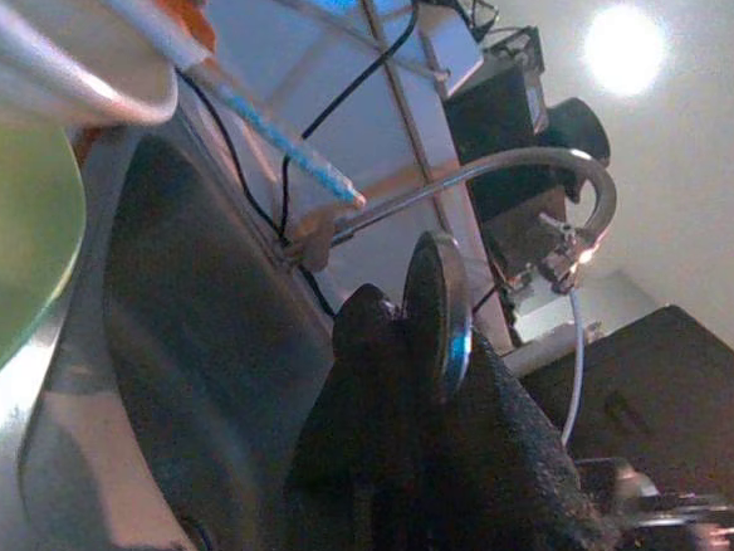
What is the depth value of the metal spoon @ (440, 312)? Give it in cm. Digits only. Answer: 7.1
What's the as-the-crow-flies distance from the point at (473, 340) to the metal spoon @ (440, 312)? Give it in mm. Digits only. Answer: 6
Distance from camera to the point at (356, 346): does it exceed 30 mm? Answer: Yes
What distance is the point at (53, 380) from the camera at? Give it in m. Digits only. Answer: 0.144
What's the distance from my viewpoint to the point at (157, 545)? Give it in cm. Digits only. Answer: 15.5
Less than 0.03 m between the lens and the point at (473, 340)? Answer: No
